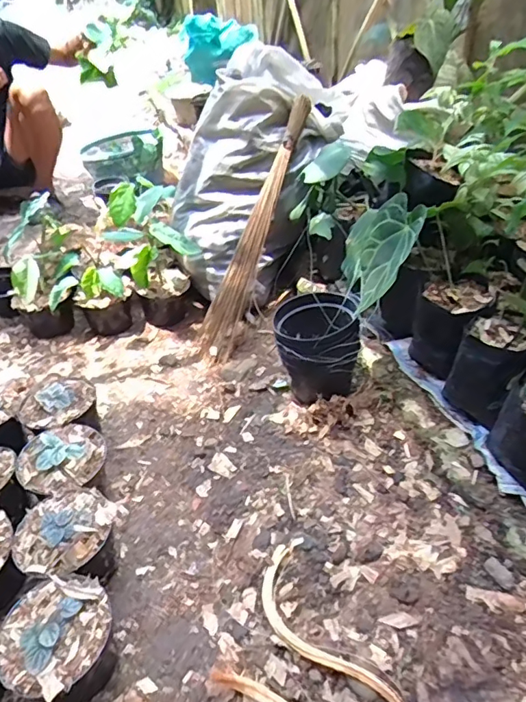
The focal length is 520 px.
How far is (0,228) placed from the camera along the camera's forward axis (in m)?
2.042

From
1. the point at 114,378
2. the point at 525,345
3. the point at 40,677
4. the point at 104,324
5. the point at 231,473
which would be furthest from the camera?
the point at 104,324

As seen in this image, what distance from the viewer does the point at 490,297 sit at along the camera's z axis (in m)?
1.034

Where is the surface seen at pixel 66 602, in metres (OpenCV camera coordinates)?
(-0.265, 0.339, 0.701)

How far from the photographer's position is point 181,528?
911 millimetres

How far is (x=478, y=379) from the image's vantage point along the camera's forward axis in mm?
948

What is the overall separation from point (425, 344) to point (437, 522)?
383mm

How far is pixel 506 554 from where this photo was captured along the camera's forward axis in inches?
31.83

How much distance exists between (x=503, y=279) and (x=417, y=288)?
0.253 metres

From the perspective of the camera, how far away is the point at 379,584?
0.810 meters

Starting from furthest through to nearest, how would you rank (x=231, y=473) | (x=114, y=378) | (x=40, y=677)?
(x=114, y=378) → (x=231, y=473) → (x=40, y=677)

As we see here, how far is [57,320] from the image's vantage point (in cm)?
138.0

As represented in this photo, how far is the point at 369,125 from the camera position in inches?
60.43

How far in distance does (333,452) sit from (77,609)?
533 millimetres

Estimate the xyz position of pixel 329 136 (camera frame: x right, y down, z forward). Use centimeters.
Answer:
(17.4, -55.8, 135.3)

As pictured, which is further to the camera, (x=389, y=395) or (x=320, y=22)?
(x=320, y=22)

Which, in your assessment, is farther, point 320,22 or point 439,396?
point 320,22

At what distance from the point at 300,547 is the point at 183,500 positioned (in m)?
0.234

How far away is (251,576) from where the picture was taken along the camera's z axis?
2.744ft

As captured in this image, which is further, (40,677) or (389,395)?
(389,395)

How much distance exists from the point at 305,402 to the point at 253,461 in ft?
0.570

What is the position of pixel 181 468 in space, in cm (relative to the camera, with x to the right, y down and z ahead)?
(-16.1, 23.2, 102.4)

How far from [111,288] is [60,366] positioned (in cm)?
23.4
